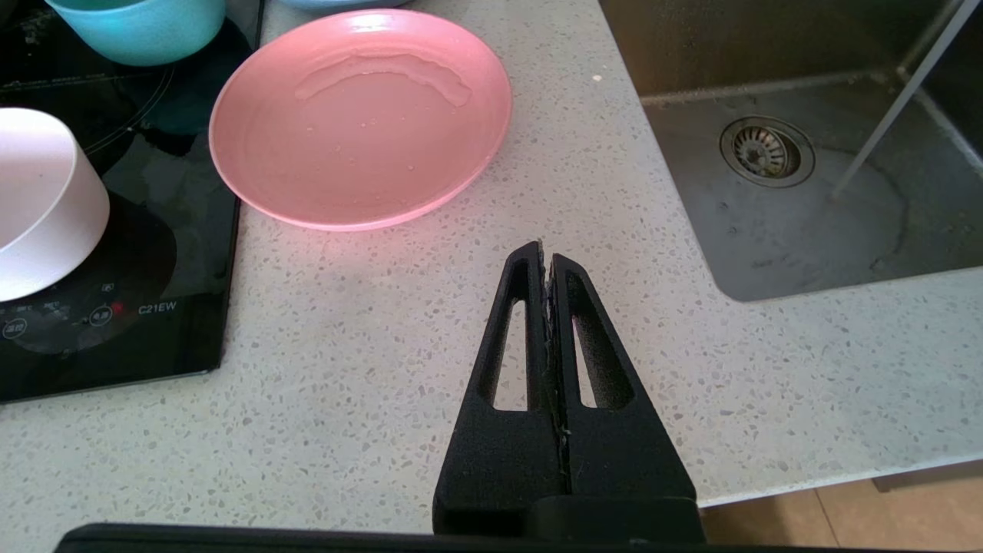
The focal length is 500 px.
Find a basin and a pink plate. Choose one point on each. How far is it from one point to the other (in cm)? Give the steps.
Basin: pixel (769, 77), depth ≈ 68.6 cm
Pink plate: pixel (363, 112), depth ≈ 37.0 cm
Offset in the image plane ≈ 50.7 cm
Depth offset = 68.6 - 37.0 = 31.6 cm
Total distance = sqrt(offset in the image plane^2 + depth offset^2) = sqrt(50.7^2 + 31.6^2) = 59.7 cm
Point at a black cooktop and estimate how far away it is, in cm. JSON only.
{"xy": [124, 325], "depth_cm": 29.1}
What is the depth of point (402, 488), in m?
0.248
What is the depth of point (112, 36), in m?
0.375
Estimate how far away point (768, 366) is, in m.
0.272
